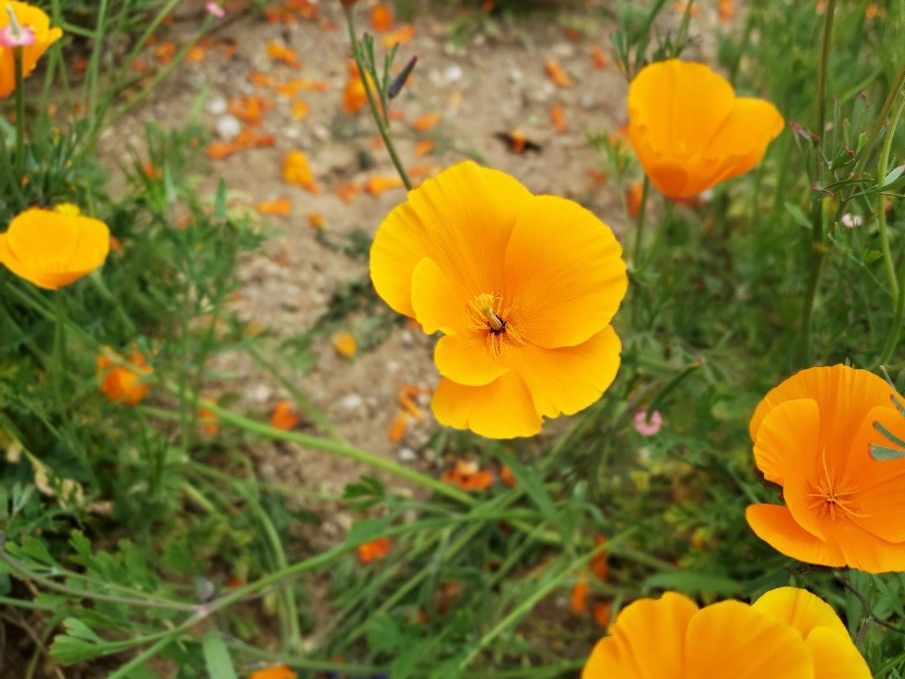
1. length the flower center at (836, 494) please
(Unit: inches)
0.6in
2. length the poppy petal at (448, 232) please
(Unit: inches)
1.6in
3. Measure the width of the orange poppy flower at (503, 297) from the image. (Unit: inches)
2.5in
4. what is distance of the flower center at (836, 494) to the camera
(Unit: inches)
12.3in
